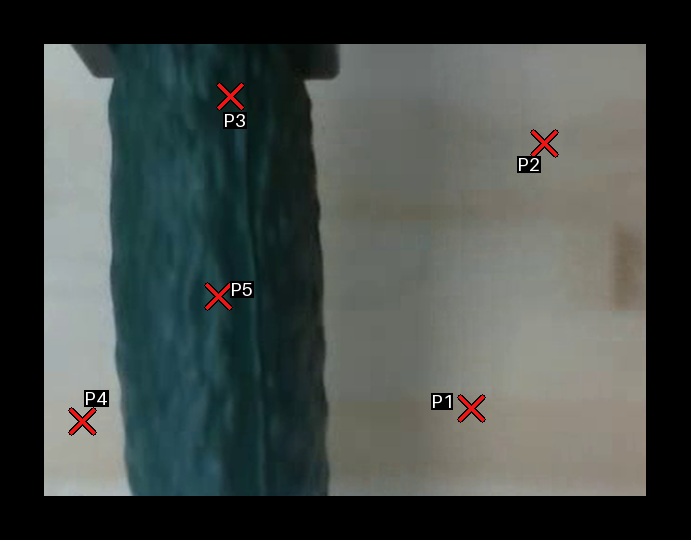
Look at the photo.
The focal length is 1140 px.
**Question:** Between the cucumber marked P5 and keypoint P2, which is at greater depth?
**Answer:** Keypoint P2, it's more distant.

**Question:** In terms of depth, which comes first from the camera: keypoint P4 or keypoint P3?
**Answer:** It's keypoint P3.

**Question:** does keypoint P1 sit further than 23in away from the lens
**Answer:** Nope

